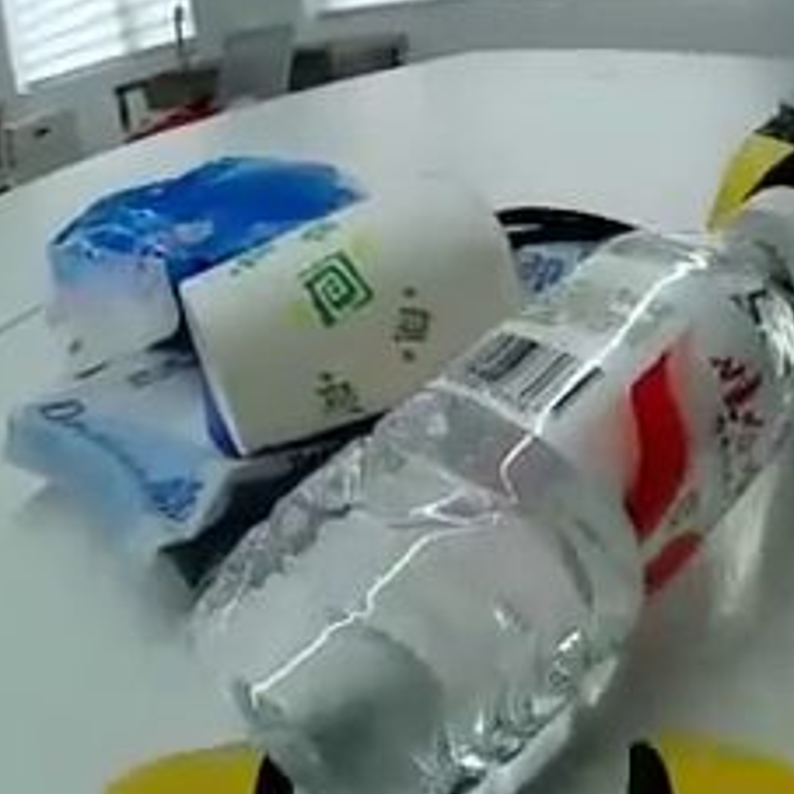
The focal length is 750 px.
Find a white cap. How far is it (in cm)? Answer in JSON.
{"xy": [785, 218], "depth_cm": 17.6}
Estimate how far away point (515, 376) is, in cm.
12.5
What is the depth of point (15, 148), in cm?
260.2
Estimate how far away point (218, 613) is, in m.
0.104
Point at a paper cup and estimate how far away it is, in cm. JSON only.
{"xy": [334, 320], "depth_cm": 18.9}
